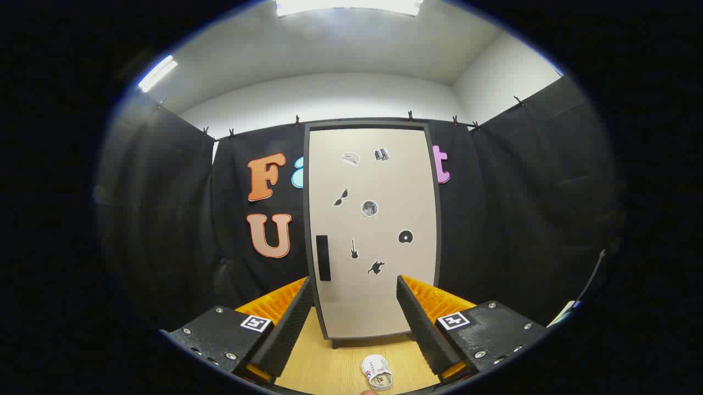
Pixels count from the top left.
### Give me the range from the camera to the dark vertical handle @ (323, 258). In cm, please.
43.1 centimetres

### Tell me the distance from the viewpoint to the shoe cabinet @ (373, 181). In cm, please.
46.9 centimetres

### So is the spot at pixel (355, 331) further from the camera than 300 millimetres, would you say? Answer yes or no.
yes

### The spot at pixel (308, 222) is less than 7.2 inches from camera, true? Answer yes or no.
no

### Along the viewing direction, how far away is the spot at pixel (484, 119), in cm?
129.0 centimetres

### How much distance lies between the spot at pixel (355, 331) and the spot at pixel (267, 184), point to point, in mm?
969 millimetres

